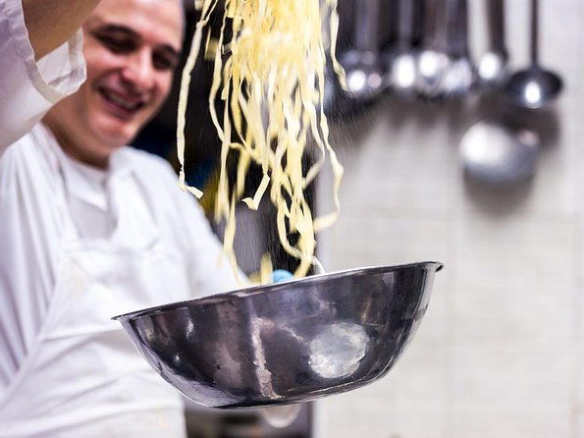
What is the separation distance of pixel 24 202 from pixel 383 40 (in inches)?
45.5

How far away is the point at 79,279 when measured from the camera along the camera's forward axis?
1.30 meters

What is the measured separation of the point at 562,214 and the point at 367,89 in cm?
57

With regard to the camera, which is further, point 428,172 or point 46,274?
point 428,172

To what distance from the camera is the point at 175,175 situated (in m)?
1.79

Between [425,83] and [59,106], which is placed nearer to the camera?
[59,106]

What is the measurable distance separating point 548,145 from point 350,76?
20.1 inches

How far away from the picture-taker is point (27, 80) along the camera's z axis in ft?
2.89

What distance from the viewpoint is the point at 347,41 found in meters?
2.14

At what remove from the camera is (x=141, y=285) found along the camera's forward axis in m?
1.39

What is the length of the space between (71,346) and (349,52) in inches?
44.1

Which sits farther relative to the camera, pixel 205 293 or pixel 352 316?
pixel 205 293

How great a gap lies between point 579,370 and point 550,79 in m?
0.70

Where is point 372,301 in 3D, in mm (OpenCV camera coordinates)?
(72, 73, 766)

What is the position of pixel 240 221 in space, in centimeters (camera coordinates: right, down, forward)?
(-13, 1, 211)

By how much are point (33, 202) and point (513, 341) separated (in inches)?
49.7

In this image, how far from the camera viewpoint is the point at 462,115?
6.92ft

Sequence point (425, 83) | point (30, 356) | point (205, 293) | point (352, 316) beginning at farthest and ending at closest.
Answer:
point (425, 83) > point (205, 293) > point (30, 356) > point (352, 316)

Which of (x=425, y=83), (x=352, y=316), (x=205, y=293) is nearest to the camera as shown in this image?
(x=352, y=316)

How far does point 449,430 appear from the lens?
2067mm

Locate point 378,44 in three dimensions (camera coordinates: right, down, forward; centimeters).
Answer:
(21, -43, 213)

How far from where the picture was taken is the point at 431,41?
206cm

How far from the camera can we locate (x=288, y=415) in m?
1.42
